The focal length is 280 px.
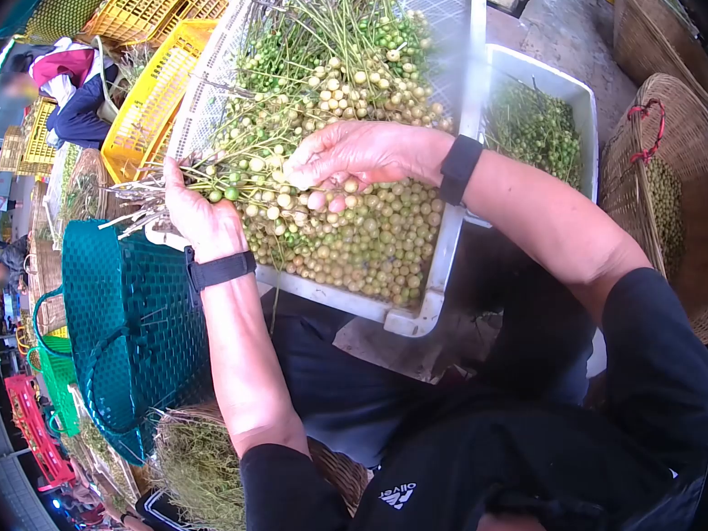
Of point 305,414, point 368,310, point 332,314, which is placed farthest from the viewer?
point 332,314

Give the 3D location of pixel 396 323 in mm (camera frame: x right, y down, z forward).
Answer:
(51, 71, 332)

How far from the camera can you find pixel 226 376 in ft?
0.81

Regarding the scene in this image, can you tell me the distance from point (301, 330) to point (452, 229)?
237 mm

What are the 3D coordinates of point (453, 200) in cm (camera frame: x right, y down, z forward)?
(9.0, -5.9, 23.6)

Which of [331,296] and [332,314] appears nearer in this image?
[331,296]

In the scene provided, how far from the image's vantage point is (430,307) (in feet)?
1.04

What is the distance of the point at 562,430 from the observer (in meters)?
0.27

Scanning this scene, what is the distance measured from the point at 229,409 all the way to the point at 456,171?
31.5 cm

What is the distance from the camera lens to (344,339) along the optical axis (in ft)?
2.45

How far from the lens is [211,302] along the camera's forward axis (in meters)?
0.24

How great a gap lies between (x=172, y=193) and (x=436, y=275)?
31.5cm

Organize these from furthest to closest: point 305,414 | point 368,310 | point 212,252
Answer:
point 368,310 > point 305,414 > point 212,252

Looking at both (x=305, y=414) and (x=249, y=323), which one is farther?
(x=305, y=414)

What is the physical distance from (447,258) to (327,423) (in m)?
0.26

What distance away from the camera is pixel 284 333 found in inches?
13.67

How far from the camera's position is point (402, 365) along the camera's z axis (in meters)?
0.71

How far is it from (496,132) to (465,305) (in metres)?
0.41

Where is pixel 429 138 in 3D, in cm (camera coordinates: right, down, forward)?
(6.4, -10.7, 21.3)

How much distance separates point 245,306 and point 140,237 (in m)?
0.38

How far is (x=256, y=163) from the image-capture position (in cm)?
27.7

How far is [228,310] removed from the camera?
0.25m
